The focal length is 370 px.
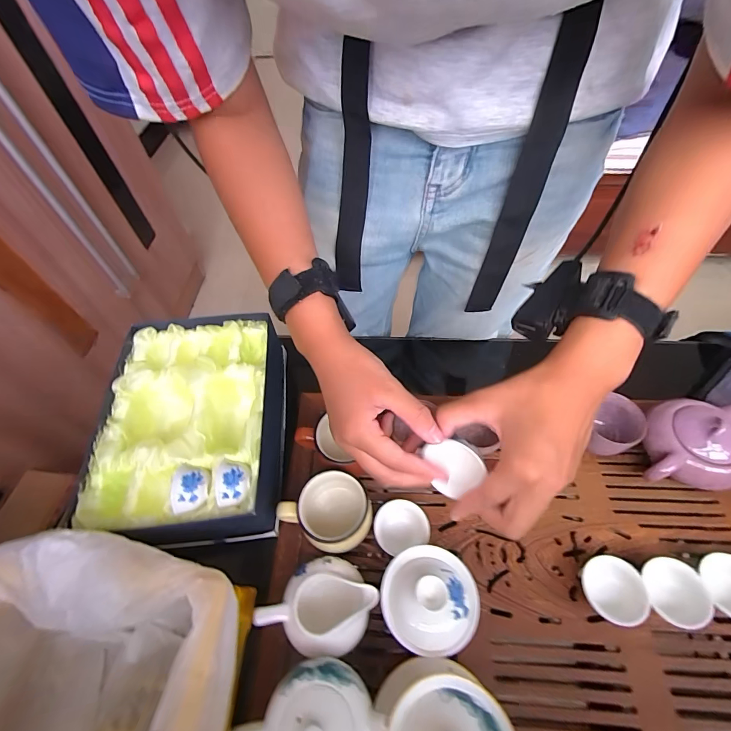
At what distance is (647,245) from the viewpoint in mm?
247

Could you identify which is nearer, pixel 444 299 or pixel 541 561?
pixel 541 561

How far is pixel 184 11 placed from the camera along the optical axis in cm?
21.7

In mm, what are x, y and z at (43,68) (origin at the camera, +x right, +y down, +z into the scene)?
(-693, -639, 789)

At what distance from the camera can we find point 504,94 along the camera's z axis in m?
0.300

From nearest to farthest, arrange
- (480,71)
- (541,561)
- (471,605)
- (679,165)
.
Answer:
1. (679,165)
2. (480,71)
3. (471,605)
4. (541,561)

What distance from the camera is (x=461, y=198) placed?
37.9 centimetres

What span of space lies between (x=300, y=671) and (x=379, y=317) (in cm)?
41.6

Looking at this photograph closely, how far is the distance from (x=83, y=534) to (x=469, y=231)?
1.543ft

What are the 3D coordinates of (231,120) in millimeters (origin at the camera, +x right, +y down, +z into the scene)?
(-109, -200, 300)

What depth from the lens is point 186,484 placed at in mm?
353

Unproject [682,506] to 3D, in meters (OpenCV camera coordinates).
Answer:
(0.349, 0.155, 0.403)

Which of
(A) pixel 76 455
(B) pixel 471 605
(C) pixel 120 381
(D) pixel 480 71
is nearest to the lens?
(D) pixel 480 71

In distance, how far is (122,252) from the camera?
0.962 metres

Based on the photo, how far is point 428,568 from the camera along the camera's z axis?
1.101ft

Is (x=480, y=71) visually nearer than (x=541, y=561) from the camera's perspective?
Yes

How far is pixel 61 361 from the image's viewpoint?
821 mm

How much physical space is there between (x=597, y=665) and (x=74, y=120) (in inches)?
52.69

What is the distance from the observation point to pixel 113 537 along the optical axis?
1.020 ft

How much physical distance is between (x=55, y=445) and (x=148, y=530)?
651mm

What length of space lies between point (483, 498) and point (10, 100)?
3.427ft

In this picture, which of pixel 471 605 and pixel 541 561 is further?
pixel 541 561

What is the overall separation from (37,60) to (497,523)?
1209mm
